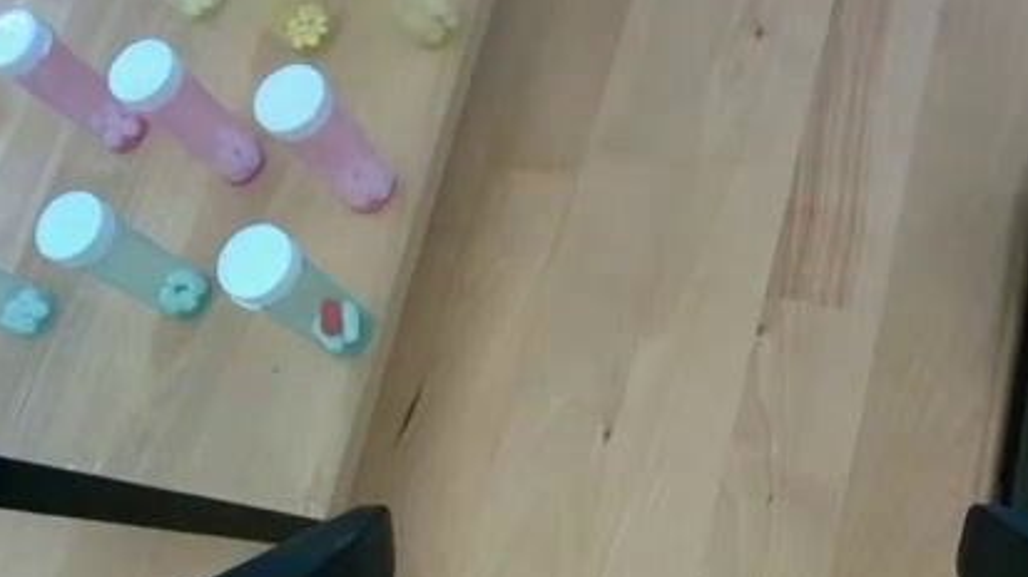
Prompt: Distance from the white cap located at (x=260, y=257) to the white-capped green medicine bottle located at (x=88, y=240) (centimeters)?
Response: Close to 6.9 centimeters.

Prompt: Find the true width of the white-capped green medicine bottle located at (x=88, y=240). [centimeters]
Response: Looks like 2.3 centimeters.

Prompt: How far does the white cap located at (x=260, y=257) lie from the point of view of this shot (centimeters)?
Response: Estimated at 25.9 centimeters.

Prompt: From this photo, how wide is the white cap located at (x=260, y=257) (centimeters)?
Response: About 2.6 centimeters.

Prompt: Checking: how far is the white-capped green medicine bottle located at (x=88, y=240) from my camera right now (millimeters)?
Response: I'd estimate 275 millimeters.

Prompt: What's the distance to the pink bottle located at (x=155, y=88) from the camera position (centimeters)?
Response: The camera is 28.9 centimeters from the pink bottle located at (x=155, y=88).

